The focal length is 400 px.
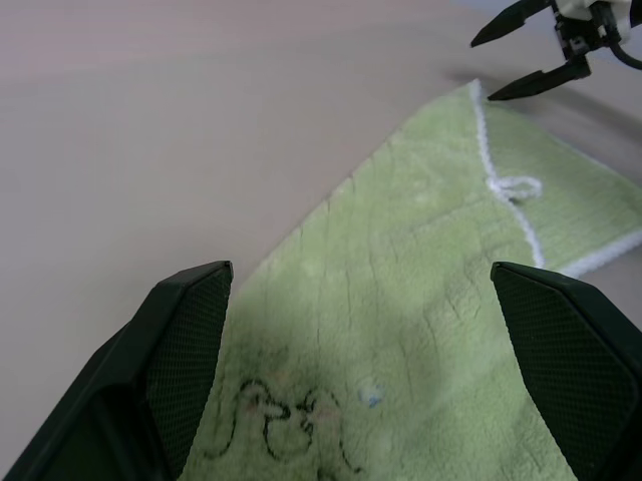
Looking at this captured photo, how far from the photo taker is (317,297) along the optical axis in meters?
0.187

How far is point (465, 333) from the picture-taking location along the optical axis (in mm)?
181

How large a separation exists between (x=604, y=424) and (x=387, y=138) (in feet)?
0.856

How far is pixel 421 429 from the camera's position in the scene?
0.496 ft

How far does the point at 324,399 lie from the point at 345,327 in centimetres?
3.5

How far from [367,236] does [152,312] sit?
0.530ft

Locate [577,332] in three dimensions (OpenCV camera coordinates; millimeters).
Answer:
(46, 16, 70)

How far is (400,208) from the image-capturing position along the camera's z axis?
9.55 inches

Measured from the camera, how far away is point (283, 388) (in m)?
0.153

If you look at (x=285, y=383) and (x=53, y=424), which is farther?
(x=285, y=383)

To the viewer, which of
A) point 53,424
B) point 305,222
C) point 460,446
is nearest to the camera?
point 53,424

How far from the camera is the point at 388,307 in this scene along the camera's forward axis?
188 millimetres

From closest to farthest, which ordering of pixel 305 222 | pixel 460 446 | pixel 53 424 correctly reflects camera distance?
pixel 53 424 → pixel 460 446 → pixel 305 222

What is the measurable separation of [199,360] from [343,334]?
0.103m

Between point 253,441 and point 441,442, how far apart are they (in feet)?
0.233

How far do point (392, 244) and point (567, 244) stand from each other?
0.422 feet

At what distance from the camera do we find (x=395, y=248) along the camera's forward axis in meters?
0.216

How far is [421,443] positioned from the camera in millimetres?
148

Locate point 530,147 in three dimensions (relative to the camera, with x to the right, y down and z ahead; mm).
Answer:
(183, -83, 343)

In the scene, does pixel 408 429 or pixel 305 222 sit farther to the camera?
pixel 305 222

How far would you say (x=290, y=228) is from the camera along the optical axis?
0.713ft

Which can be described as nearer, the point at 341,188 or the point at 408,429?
the point at 408,429

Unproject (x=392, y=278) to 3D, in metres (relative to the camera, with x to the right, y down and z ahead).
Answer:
(0.036, 0.018, 0.200)
